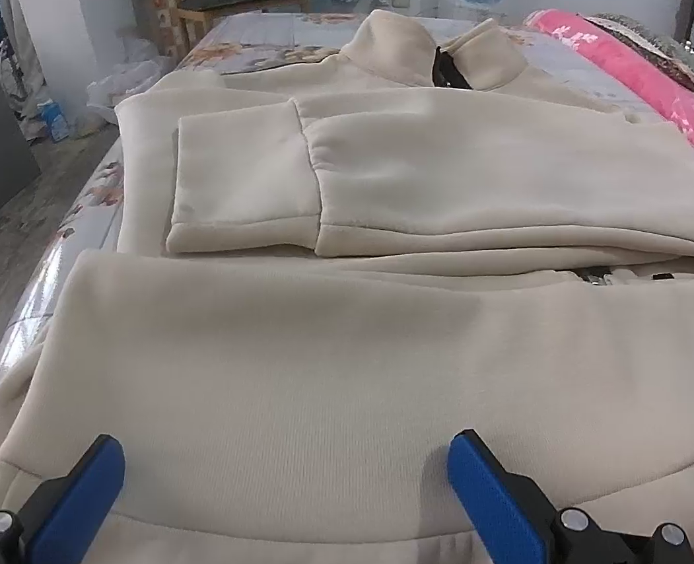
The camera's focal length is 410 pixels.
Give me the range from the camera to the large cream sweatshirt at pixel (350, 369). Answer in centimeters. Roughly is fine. 13 cm
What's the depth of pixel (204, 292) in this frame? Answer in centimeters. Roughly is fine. 13 cm
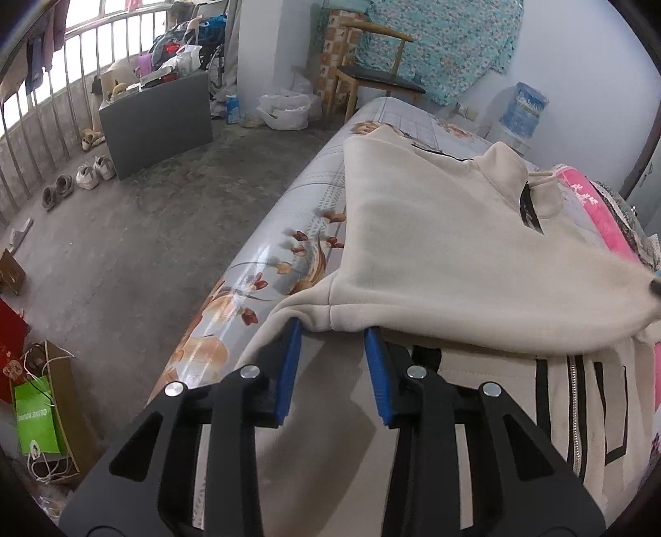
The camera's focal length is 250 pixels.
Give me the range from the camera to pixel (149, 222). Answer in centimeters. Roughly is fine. 76 cm
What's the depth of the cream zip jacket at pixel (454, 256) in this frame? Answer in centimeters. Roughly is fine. 17 cm
